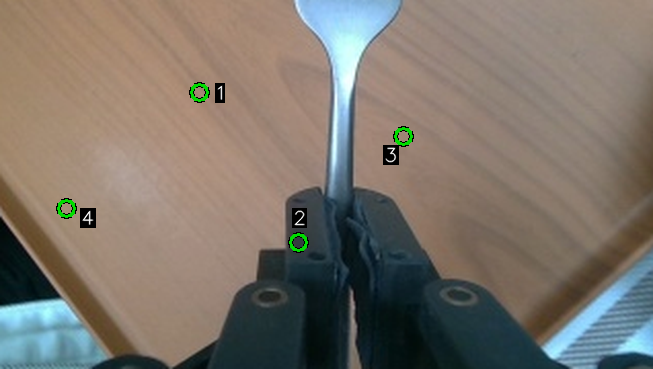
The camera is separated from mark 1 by 209 mm.
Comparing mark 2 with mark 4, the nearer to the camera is mark 2.
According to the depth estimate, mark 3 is 188 mm from the camera.
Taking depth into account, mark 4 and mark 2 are 186 mm apart.
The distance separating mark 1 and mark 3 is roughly 97 mm.
